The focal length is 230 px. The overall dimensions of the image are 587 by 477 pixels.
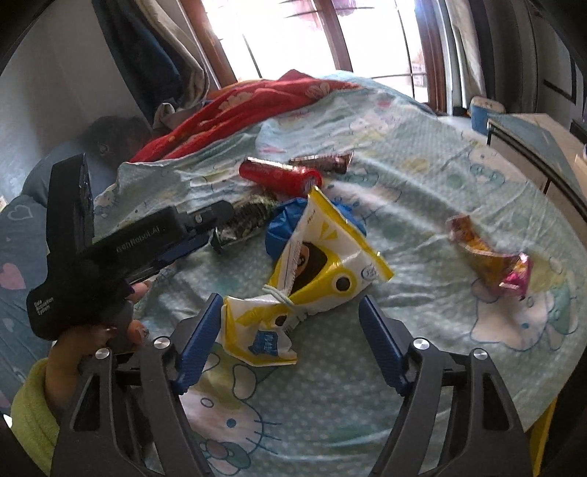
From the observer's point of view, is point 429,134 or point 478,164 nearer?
point 478,164

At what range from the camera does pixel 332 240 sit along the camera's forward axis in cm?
13.9

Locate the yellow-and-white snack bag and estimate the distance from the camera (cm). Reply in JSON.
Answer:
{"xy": [312, 271], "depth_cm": 13.3}

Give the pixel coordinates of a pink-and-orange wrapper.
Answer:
[491,260]

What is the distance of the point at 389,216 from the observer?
0.17m

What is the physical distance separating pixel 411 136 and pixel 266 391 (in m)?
0.31

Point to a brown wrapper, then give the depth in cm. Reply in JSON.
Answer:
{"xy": [323, 161], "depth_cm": 23.1}

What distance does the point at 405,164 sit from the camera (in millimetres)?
210

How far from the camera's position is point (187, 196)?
29.9 centimetres

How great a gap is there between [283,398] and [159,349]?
0.08 meters

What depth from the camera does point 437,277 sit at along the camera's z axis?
0.420 ft

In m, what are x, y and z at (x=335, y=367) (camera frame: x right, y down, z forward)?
(0.025, 0.073, 0.114)

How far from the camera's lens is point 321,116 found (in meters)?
0.35

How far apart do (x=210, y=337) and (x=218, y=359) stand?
57mm

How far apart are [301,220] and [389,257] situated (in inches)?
2.69

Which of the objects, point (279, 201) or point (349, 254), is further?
point (279, 201)

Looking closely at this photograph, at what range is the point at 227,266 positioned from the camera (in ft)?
0.62

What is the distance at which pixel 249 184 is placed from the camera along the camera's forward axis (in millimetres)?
266

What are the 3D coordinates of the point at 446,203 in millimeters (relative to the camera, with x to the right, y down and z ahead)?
(128, -32, 154)

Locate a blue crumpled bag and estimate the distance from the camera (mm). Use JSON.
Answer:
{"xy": [282, 227], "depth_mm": 163}

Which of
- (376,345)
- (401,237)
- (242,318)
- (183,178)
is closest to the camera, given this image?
(376,345)
